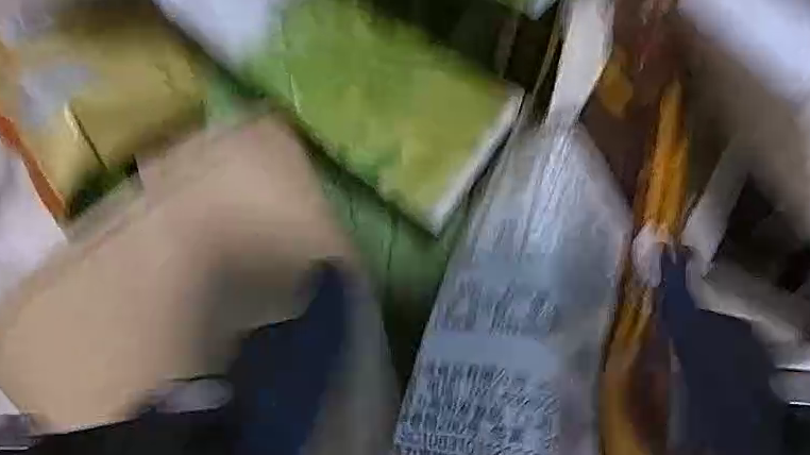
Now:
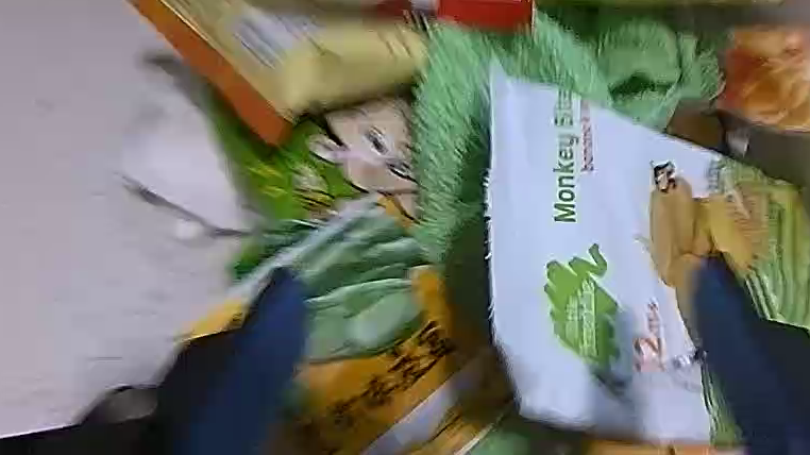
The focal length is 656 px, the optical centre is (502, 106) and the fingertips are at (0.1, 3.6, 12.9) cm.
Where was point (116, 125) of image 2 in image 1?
out of view
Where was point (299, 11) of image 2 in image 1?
[74, 59]
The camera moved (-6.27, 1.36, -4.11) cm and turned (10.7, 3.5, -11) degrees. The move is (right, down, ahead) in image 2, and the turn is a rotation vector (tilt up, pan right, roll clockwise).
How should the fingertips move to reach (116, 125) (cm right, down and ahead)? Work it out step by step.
In image 1: out of view, so can't triangulate
Estimated depth ≈ 21.6 cm
Right of the camera ≈ -14.6 cm
Down from the camera ≈ 0.7 cm
Offset = (right, down, depth) - fingertips = (-14.6, 0.7, 21.6) - (0.1, 3.6, 12.9) = (-14.7, -2.9, 8.7) cm
Between the fingers? no
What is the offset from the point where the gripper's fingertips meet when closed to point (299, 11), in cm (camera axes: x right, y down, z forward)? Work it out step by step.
In image 1: (74, 59)
Lens distortion: too large to triangulate
Estimated depth ≈ 18.9 cm
Right of the camera ≈ -6.1 cm
Down from the camera ≈ -2.9 cm
Offset = (right, down, depth) - fingertips = (-6.1, -2.9, 18.9) - (0.1, 3.6, 12.9) = (-6.2, -6.5, 6.0) cm
Between the fingers? no
